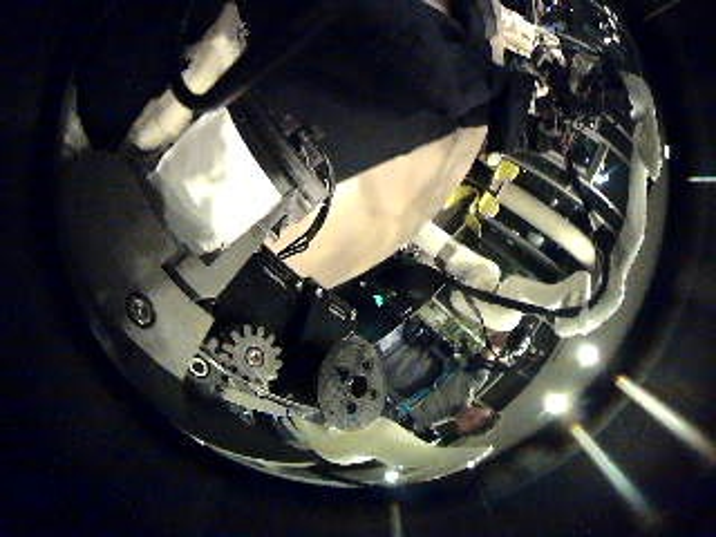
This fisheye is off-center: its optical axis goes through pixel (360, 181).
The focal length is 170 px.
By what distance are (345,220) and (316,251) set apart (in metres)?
0.06

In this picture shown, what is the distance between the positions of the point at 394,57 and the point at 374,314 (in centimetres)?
58.3

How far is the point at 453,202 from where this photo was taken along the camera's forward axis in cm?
269.1

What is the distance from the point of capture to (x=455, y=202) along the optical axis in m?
2.71

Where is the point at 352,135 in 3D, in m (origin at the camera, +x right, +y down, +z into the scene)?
(-0.008, -0.046, 0.167)

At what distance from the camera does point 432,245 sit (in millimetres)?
476

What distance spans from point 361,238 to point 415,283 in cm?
37.8

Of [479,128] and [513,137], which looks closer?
[513,137]

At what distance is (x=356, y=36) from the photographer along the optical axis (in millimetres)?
115

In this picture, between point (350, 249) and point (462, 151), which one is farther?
point (462, 151)

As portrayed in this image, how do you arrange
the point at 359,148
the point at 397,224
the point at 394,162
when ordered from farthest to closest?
the point at 397,224 → the point at 394,162 → the point at 359,148

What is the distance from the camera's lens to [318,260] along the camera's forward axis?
0.24 m

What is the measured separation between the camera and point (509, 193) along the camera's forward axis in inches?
113.60

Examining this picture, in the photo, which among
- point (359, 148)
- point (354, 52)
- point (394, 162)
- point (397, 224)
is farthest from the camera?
point (397, 224)

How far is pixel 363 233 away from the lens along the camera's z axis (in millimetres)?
272

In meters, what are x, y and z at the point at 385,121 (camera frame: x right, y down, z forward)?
(0.028, -0.067, 0.183)

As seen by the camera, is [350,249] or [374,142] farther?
[350,249]

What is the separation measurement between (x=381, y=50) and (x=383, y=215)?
235 mm

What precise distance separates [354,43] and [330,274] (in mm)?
326

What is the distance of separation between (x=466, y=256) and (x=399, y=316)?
25.8 centimetres

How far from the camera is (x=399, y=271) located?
54.4 centimetres

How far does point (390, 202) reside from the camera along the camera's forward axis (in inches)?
10.77

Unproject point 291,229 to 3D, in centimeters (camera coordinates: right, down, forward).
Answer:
(-7.8, 5.5, 18.0)
